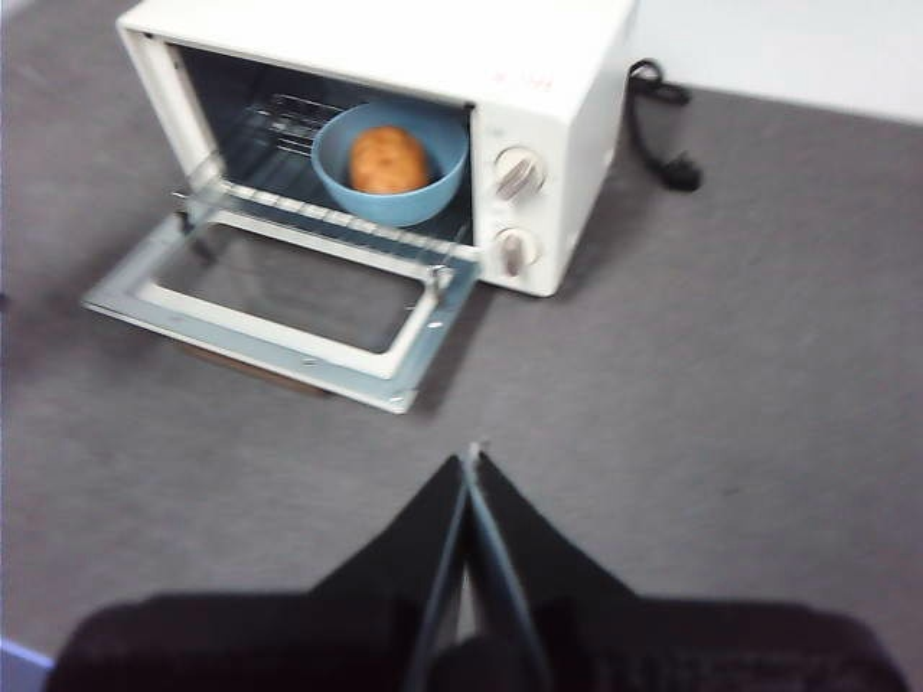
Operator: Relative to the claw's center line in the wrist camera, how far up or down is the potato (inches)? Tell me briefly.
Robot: 1 inch up in the wrist view.
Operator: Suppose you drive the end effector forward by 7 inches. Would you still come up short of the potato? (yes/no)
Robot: Yes
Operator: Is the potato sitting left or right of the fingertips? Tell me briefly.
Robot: Left, no doubt.
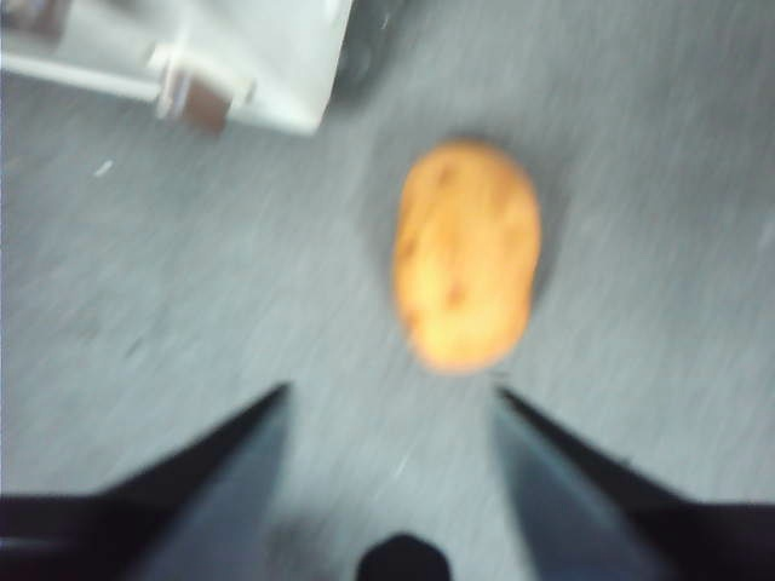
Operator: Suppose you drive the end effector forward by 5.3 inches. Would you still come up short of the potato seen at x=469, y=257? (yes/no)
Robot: No
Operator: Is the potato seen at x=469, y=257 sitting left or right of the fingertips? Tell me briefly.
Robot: Right, no doubt.
